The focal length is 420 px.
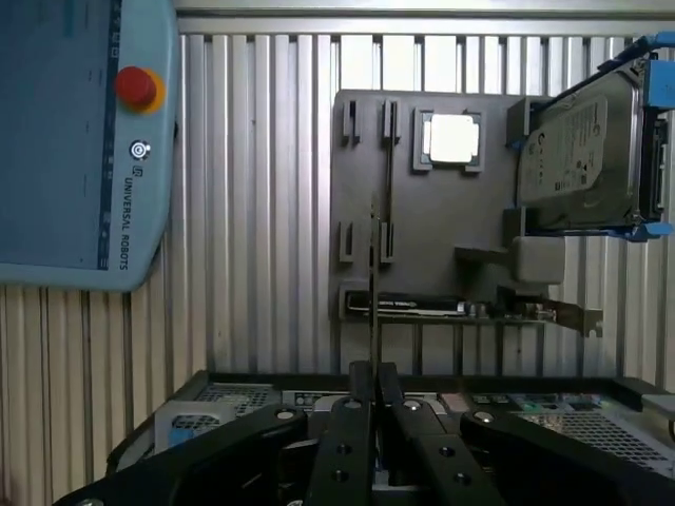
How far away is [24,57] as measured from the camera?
1.169ft

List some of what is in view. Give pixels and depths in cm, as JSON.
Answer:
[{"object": "grey parts tray", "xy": [422, 285], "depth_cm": 38.9}]

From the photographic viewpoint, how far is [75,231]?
1.177 feet

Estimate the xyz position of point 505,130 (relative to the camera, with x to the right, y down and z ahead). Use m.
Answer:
(0.158, -0.119, 0.385)

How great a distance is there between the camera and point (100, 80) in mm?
352

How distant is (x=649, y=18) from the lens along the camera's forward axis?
1.303 feet

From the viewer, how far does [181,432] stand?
236mm

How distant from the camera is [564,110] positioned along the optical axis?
0.31 meters

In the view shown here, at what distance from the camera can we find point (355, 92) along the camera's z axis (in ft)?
1.26

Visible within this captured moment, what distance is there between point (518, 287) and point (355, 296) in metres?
0.16

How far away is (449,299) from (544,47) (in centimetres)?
27.3

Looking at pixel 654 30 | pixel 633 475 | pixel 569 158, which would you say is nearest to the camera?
pixel 633 475

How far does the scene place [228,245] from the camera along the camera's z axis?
1.301ft

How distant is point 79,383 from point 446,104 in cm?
43.7

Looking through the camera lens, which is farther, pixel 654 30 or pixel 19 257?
pixel 654 30

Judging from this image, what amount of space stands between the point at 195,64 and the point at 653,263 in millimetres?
482

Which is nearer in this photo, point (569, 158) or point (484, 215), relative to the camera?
point (569, 158)

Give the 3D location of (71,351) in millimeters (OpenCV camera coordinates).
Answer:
(-255, 90, 395)
